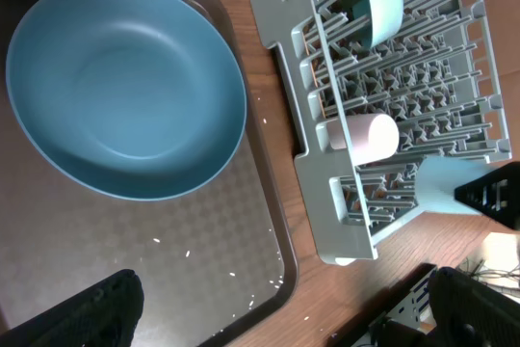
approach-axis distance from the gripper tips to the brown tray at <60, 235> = 15.6cm
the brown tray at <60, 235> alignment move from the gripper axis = 20.2cm to the left; 10.2cm down
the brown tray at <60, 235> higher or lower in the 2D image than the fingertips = higher
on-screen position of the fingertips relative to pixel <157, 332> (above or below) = above
